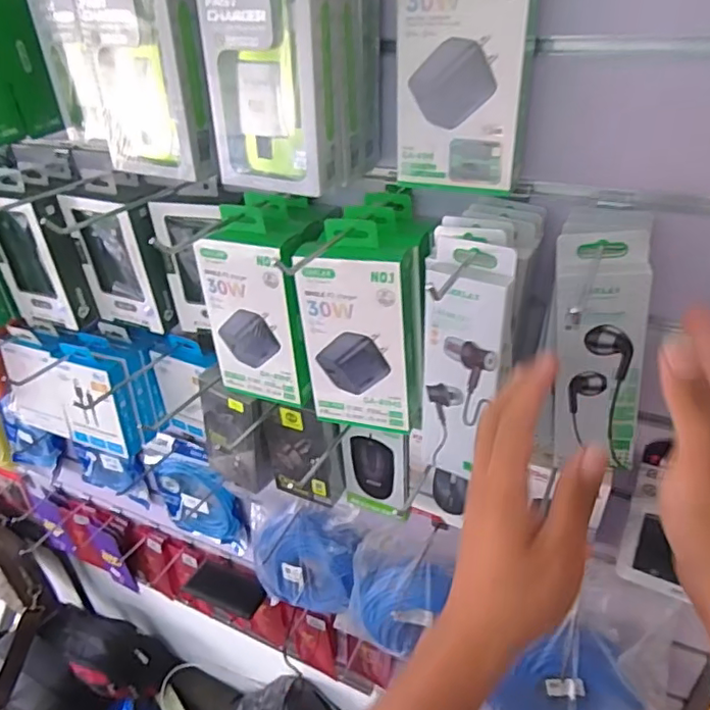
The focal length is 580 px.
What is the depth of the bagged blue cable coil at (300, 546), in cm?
83.4
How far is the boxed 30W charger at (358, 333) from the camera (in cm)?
49.2
